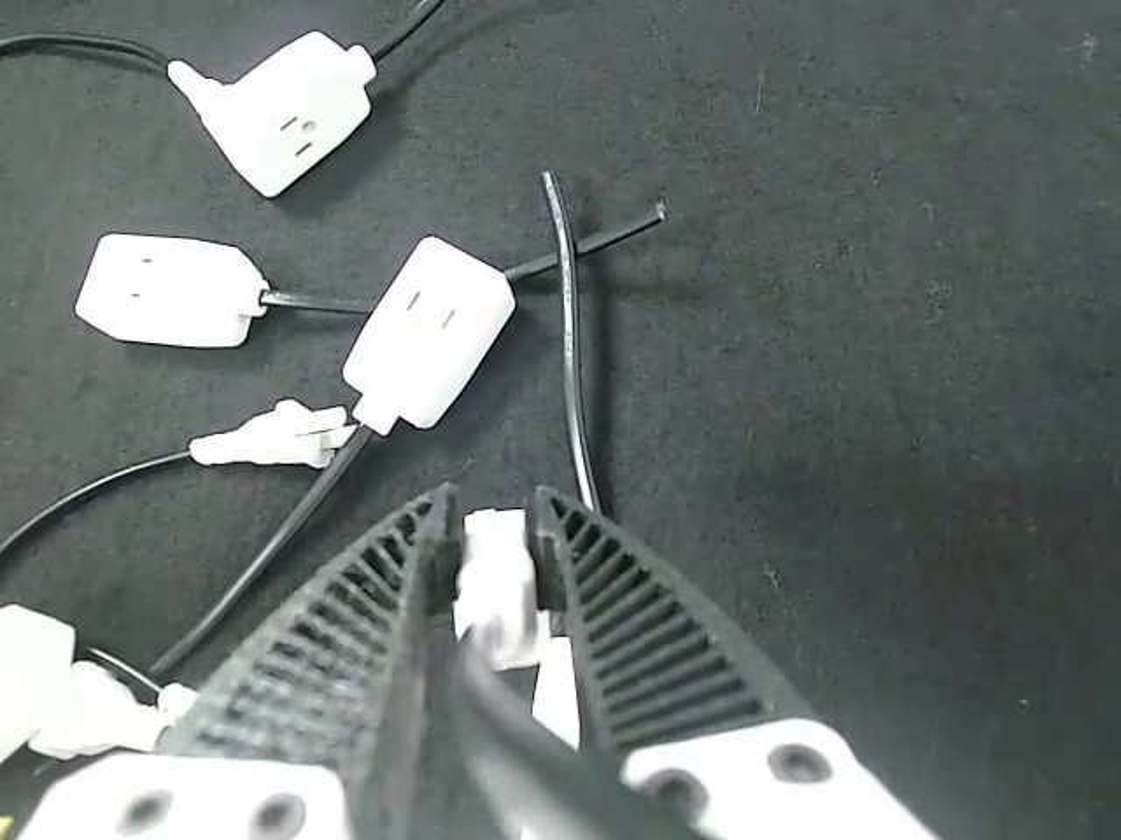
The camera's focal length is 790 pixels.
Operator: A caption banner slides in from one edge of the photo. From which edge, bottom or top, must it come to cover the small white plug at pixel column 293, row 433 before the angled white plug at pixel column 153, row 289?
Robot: bottom
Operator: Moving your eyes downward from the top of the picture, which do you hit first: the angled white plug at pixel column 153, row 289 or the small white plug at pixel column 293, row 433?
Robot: the angled white plug
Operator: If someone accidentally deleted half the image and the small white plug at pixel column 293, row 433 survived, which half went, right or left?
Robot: right
